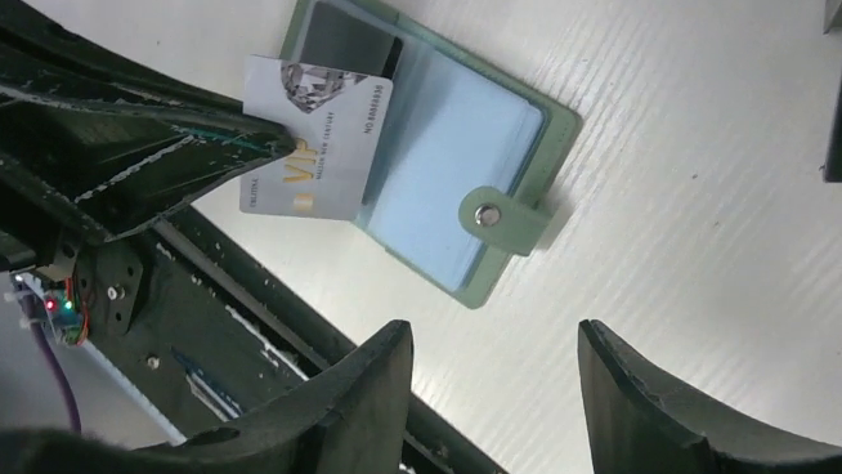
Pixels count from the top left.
(1) Looking down the gripper's axis, how far ahead of the tips is the sage-green card holder seen at (477, 135)? Answer in metres. No need to be exact. Use a full sentence.
Solution: Along the tool axis, the sage-green card holder seen at (477, 135) sits beyond the tool tip by 0.12 m.
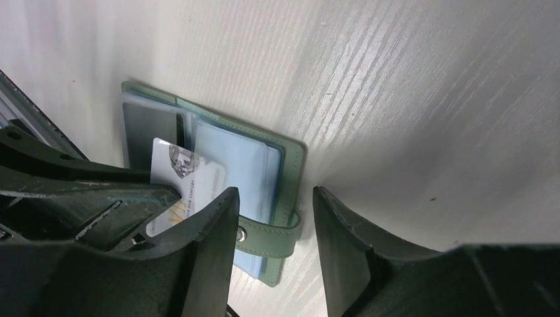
(2) Looking down the gripper's axis, how far ahead of the tips is the white credit card seen at (183, 170)? Answer in metres. No need to be exact. Use a full sentence.
Solution: Along the tool axis, the white credit card seen at (183, 170) sits beyond the tool tip by 0.03 m.
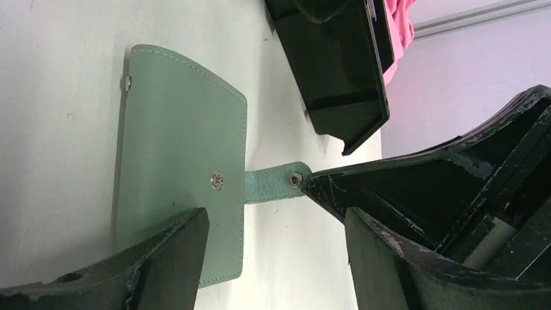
(3) Looking down the gripper's axis, how far ahead of the tips is the black open-topped box seen at (336, 50)? Answer in metres. No need to be exact. Use a full sentence.
Solution: Along the tool axis, the black open-topped box seen at (336, 50) sits beyond the tool tip by 0.17 m.
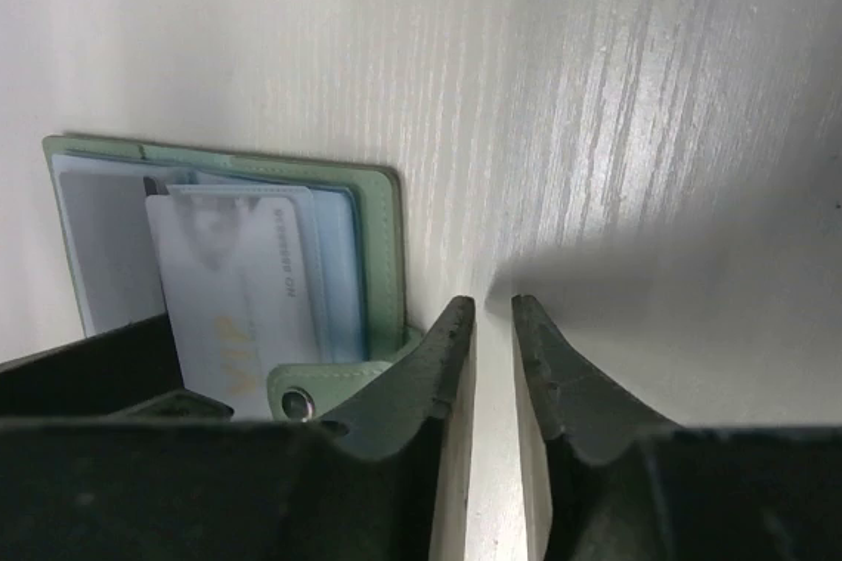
(4) Looking down the gripper's axis, how far ahead of the tips is the white credit card seen at (228, 236)? Answer in metres. No need to be exact. Use a full sentence.
Solution: Along the tool axis, the white credit card seen at (228, 236) sits beyond the tool tip by 0.03 m.
